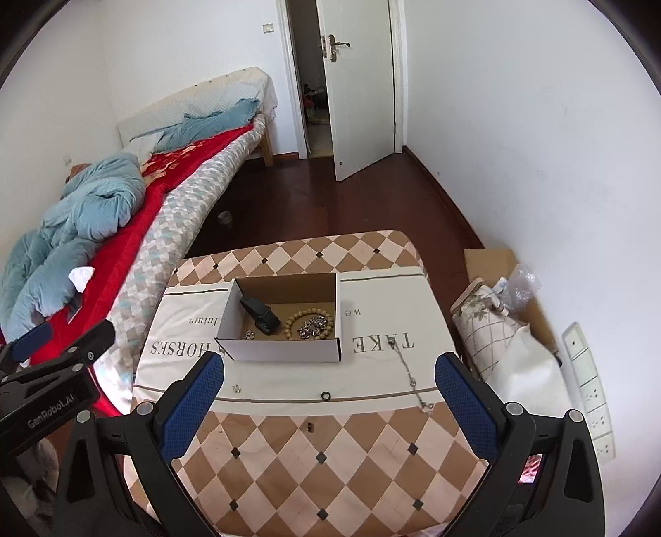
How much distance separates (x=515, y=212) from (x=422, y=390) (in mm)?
836

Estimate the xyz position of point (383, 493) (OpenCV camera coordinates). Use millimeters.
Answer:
(69, 270, 235)

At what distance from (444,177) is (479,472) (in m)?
1.57

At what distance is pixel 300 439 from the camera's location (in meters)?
0.30

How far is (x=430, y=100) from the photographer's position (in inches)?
50.06

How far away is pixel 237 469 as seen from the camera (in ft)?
0.87

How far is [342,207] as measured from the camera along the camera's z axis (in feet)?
4.91

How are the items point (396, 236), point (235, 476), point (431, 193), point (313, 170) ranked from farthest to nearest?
point (313, 170) > point (431, 193) > point (396, 236) > point (235, 476)

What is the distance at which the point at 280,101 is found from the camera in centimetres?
170.9

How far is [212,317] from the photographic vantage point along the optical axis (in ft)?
1.48

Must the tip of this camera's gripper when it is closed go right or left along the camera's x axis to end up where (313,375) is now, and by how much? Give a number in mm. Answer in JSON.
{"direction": "left", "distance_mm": 24}

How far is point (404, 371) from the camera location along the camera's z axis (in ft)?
1.16

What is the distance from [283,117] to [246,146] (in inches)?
31.88

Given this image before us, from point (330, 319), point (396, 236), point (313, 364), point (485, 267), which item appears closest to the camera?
point (313, 364)

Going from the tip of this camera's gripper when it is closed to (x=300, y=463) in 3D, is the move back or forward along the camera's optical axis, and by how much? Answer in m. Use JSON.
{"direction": "forward", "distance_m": 0.145}

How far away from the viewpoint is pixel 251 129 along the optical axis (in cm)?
142.8

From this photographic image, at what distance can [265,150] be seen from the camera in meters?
1.99

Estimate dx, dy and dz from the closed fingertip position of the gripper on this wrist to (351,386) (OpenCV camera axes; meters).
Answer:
(0.032, 0.116, 0.218)

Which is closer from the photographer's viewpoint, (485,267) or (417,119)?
(485,267)

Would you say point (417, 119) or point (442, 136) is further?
point (417, 119)

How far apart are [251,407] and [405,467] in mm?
233

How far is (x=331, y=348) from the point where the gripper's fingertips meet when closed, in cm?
22.0

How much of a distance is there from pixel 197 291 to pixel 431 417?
0.50 m

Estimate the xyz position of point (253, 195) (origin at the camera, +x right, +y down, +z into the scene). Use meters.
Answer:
(-0.549, -0.627, 1.738)

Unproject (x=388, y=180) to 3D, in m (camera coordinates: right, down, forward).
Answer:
(0.434, -0.723, 1.708)

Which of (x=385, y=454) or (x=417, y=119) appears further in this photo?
(x=417, y=119)

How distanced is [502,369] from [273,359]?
0.59 m
